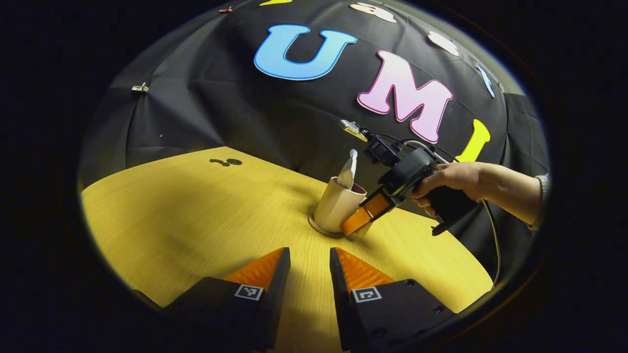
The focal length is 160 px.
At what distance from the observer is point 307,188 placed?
49.3 cm

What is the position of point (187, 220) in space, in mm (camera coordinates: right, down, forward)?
(-191, 70, 171)

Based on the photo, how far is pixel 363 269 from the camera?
0.099m

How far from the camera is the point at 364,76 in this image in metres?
0.387

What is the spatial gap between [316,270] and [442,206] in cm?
20.6

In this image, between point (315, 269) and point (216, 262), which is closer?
point (216, 262)

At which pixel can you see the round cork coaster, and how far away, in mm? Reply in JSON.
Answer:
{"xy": [320, 229], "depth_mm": 287}

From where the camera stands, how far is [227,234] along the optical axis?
0.190 m

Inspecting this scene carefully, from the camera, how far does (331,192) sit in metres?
0.280

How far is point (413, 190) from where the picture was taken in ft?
0.650

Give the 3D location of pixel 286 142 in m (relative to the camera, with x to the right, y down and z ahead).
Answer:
(-0.100, -0.154, 0.553)

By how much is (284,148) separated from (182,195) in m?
0.416

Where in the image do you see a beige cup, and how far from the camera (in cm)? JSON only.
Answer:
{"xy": [337, 206], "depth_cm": 27.4}

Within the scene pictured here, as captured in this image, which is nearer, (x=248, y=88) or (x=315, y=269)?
(x=315, y=269)

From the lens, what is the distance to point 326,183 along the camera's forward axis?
614 millimetres

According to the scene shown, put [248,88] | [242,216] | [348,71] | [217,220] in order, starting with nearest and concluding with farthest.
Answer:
1. [217,220]
2. [242,216]
3. [348,71]
4. [248,88]

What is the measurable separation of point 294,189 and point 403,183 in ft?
1.056

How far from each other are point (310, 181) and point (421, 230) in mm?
470

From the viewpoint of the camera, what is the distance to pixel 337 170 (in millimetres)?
591
